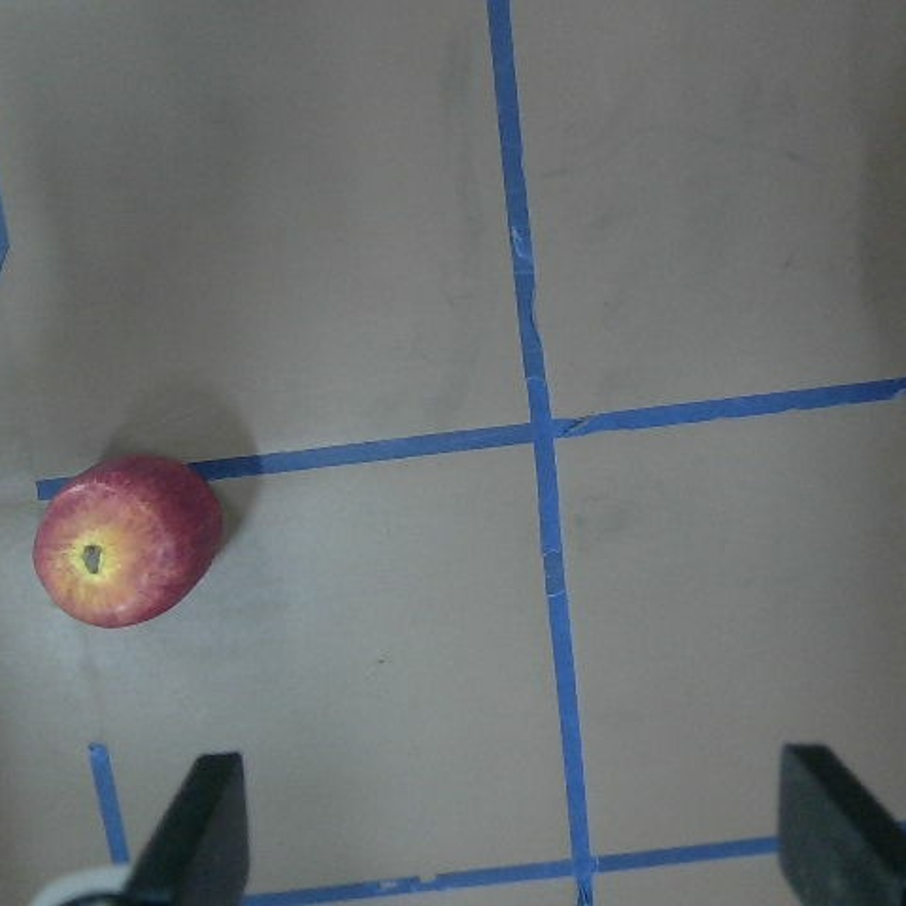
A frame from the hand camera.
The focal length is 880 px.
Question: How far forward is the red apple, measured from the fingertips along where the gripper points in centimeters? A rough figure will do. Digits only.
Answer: 21

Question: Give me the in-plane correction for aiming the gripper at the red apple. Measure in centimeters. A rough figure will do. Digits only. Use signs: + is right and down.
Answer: -14, 0

